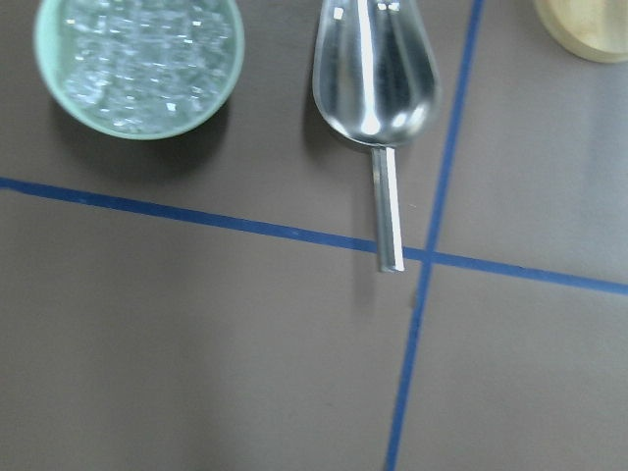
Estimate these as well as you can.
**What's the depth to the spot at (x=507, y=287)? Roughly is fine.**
Along the camera's viewing axis, the spot at (x=507, y=287) is 41 cm out.

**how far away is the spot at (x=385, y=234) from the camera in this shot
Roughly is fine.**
The distance between the lens and the spot at (x=385, y=234) is 34 cm.

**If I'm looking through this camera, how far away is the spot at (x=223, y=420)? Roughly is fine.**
The spot at (x=223, y=420) lies at roughly 38 cm from the camera.

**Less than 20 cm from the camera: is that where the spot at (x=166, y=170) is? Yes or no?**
no

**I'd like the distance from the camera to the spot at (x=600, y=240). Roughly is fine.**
Looking through the camera, the spot at (x=600, y=240) is about 43 cm away.

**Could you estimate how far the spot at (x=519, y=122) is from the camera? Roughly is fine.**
From the lens, the spot at (x=519, y=122) is about 41 cm away.

